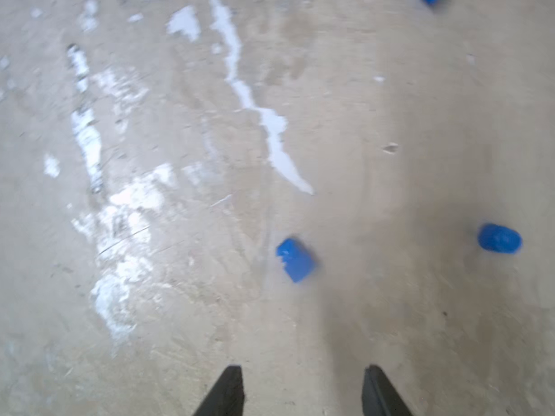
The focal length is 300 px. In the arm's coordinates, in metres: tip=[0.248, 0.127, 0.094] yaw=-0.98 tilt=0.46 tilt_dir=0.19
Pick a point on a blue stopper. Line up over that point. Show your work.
Blue stopper: pixel (299, 262)
Spot straight below the gripper: (276, 298)
Error right in the image ≈ 0.011 m
Error up in the image ≈ 0.022 m
Image right, in the arm's axes = (cos(yaw), sin(yaw)) = (cos(-0.98), sin(-0.98)) = (0.557, -0.830)
Image up, in the arm's axes = (-sin(yaw), cos(yaw)) = (0.830, 0.557)
Move = error right * image right + error up * image up = 0.011 * (0.557, -0.830) + 0.022 * (0.830, 0.557) = (0.024, 0.003) m
New position = tip + move = (0.248, 0.127) + (0.024, 0.003) = (0.272, 0.130) m
Length of the move = sqrt(0.024^2 + 0.003^2) = 0.024 m
Lined up before the move (within 0.02 m)? 0.024 >= 0.02, so no
